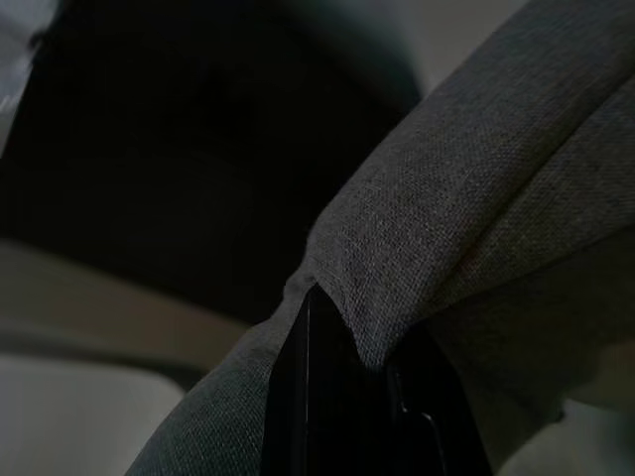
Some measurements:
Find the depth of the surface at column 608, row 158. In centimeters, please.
8.4 cm
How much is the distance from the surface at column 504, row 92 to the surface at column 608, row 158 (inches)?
1.0 in
